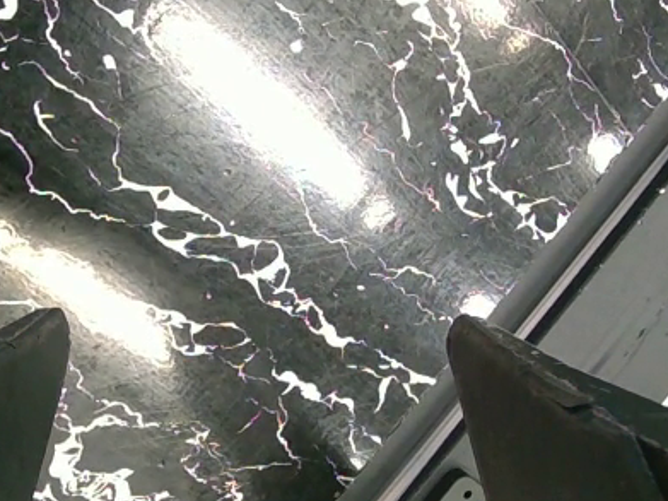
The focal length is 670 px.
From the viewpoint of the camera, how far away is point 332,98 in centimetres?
33.9

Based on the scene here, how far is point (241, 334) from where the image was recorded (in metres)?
0.35

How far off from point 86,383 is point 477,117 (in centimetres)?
25.2

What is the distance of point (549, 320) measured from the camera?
1.423 ft

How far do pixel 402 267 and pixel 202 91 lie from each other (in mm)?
148

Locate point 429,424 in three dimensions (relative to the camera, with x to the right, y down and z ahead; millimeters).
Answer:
(58, 107, 417)

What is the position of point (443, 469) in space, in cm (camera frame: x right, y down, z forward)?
(6.8, 13.9, 43.1)

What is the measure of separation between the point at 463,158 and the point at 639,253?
0.15m

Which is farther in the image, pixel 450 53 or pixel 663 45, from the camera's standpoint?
pixel 663 45

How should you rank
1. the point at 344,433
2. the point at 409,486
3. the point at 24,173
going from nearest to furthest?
the point at 24,173
the point at 344,433
the point at 409,486

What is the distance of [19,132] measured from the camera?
0.28 metres

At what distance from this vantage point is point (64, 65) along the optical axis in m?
0.28

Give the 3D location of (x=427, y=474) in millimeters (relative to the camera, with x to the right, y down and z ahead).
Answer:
(58, 141, 428)

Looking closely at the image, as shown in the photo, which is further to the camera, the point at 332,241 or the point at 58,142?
the point at 332,241

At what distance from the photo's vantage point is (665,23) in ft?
1.35

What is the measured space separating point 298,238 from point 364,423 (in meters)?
0.12

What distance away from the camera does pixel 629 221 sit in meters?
0.44

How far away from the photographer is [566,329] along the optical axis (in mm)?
438

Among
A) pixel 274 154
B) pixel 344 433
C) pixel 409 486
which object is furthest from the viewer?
pixel 409 486

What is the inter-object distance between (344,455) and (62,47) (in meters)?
0.27

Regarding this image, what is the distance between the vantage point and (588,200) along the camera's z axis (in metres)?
0.42

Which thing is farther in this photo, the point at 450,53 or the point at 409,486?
the point at 409,486

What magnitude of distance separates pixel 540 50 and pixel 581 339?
0.606ft
